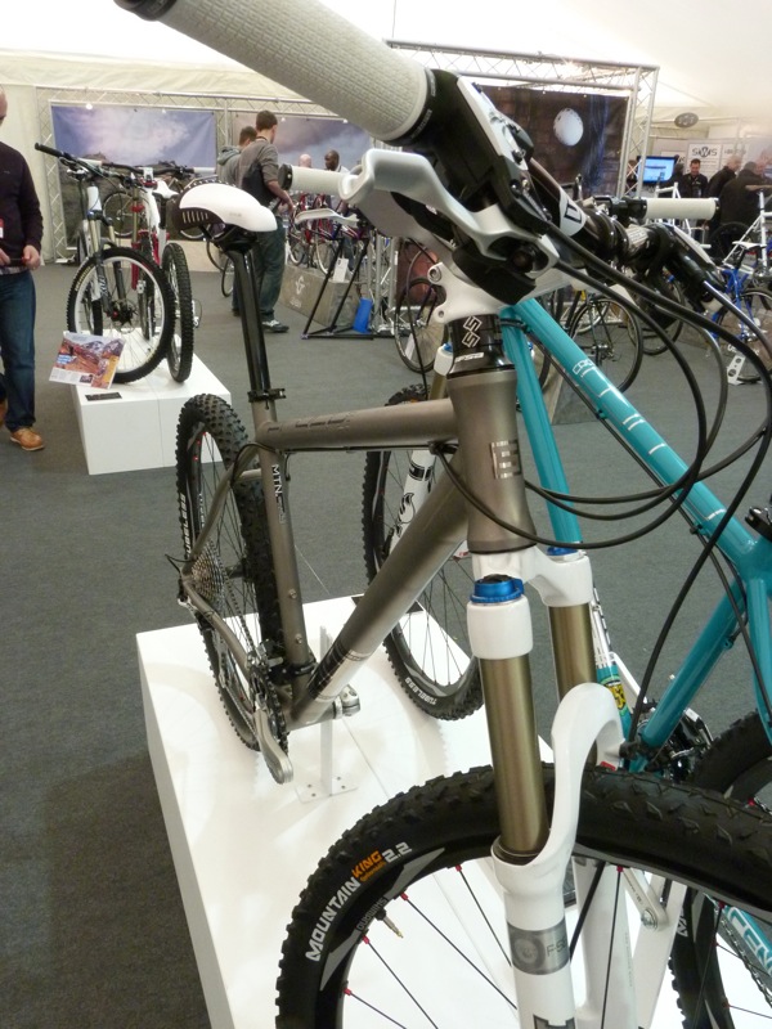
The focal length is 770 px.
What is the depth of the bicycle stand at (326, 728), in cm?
134.0
